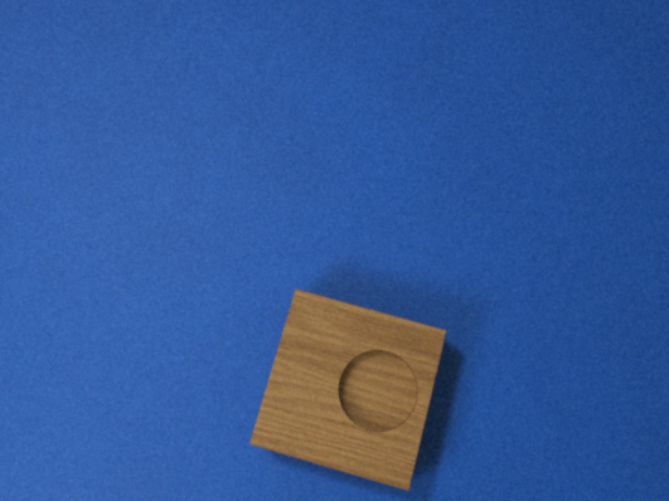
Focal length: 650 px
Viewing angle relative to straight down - 13°
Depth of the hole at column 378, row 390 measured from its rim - 7 mm
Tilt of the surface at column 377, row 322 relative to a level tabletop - 0°
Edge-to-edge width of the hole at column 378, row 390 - 45 mm
